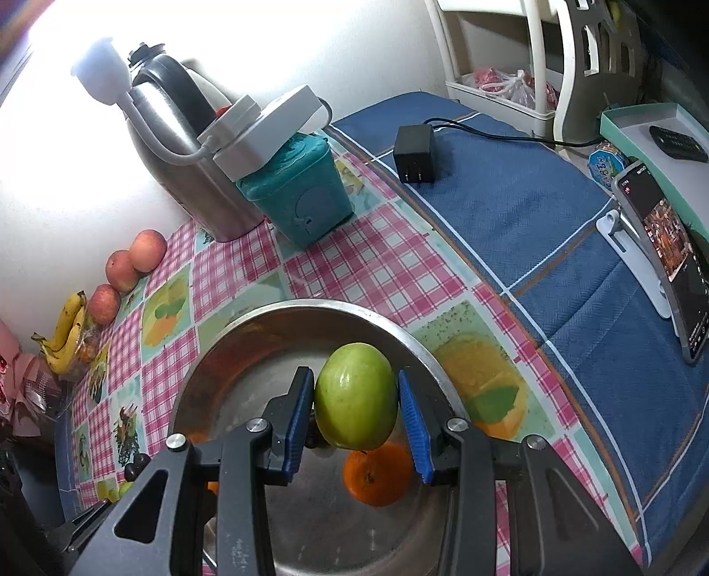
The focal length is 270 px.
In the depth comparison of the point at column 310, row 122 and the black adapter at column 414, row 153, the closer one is the black adapter at column 414, row 153.
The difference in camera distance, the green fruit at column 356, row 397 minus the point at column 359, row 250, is -13.2 cm.
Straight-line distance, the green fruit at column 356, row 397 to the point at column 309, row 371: 2.1 cm.
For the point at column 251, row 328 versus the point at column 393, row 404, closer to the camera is the point at column 393, row 404.
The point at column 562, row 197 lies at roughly 18.6 cm from the camera.
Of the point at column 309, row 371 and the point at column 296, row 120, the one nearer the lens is the point at column 309, row 371.
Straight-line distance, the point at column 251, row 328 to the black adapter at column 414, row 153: 20.7 cm.
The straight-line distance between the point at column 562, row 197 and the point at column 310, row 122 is 38.1 cm.
